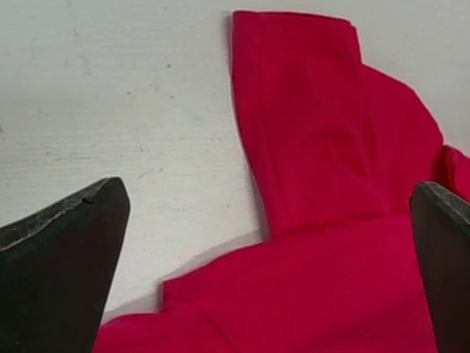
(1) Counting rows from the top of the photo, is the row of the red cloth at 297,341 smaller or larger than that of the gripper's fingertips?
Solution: Larger
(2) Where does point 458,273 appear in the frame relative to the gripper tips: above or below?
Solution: Below
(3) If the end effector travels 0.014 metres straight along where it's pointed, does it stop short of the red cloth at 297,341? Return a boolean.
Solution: True
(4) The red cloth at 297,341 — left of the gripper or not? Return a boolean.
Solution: False
